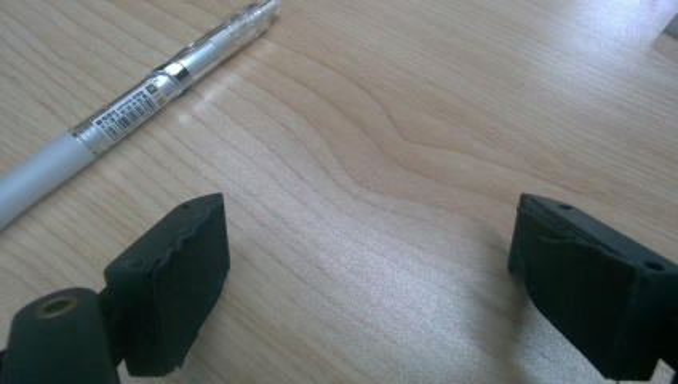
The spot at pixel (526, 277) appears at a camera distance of 87 millimeters.
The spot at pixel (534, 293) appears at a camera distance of 84 millimeters.
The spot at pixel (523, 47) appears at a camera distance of 144 millimeters.
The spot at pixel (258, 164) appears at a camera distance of 119 millimeters.
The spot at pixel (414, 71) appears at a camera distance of 139 millimeters.
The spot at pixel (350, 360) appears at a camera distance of 90 millimeters.
